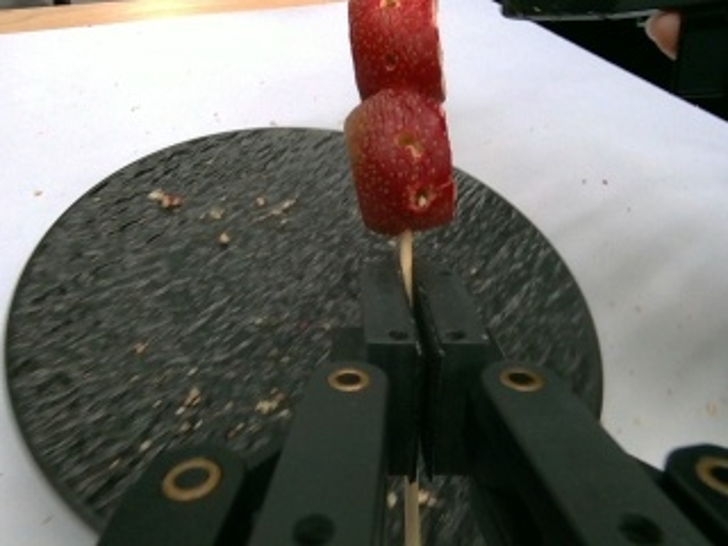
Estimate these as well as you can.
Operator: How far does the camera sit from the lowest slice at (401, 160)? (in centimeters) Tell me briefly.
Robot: Its depth is about 9.0 centimetres.
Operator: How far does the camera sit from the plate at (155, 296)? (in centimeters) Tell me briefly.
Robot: Its depth is about 17.9 centimetres.
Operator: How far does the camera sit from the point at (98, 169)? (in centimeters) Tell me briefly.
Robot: Its depth is about 24.1 centimetres.
